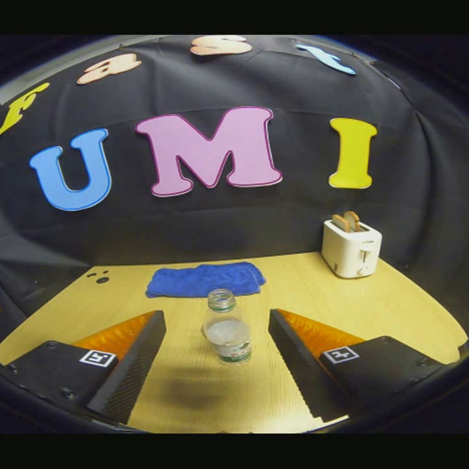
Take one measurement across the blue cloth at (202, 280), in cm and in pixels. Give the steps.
Actual span ≈ 37.2 cm
Endpoints: (148, 284), (263, 277)
Apparent span = √((263 − 148)² + (284 − 277)²) = 115 px
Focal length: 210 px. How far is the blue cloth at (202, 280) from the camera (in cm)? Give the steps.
Distance = focal length × actual span ÷ apparent span = 210 × 37.2 ÷ 115 = 67.9 cm
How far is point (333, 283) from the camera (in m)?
0.55
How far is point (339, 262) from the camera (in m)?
0.57
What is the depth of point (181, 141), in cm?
54.5
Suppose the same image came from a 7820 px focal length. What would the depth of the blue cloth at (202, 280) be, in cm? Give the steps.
Distance = focal length × actual span ÷ apparent span = 7820 × 37.2 ÷ 115 = 2529.6 cm
